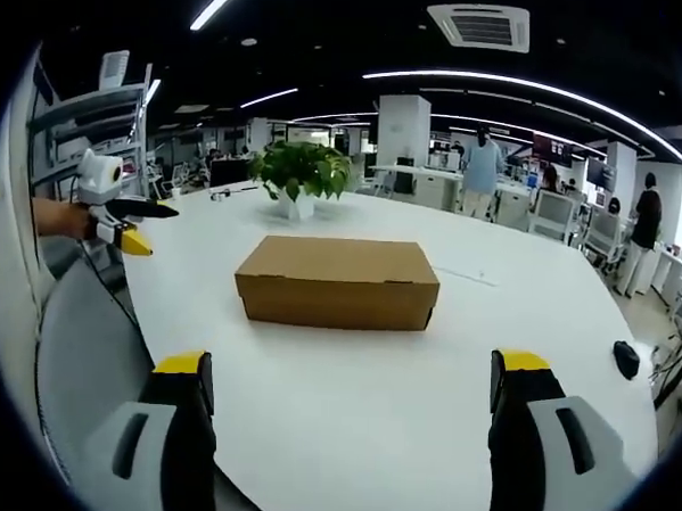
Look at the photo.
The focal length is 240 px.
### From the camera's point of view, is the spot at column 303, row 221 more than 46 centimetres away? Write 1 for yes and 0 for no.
1

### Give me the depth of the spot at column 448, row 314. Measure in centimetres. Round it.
39 centimetres.

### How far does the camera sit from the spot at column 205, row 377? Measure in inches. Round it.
3 inches.

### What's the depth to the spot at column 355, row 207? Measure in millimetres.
1034 millimetres.

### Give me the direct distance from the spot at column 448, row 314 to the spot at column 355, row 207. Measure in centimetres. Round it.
73 centimetres.

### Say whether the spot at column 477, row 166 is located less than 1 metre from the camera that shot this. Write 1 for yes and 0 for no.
0

